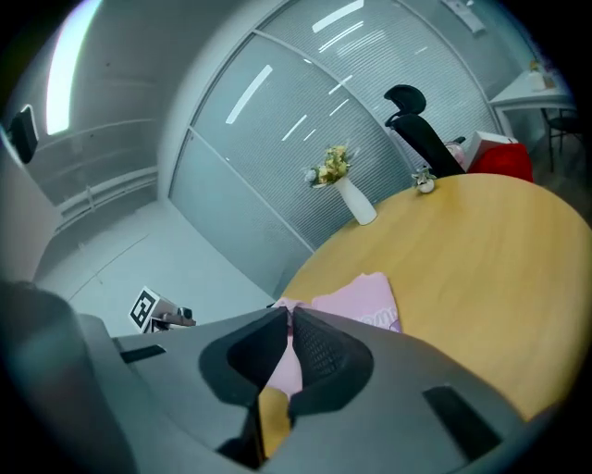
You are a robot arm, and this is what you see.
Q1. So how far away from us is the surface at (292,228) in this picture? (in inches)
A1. Somewhere near 52.2 in.

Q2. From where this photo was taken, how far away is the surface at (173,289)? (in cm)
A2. It's about 127.6 cm away.

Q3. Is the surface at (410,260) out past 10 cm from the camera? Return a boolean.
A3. True

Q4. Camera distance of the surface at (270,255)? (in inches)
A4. Roughly 62.5 in from the viewpoint.

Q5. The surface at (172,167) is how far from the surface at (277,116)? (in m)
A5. Estimated: 1.461 m.

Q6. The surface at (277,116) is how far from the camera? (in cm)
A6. I'd say 85.0 cm.

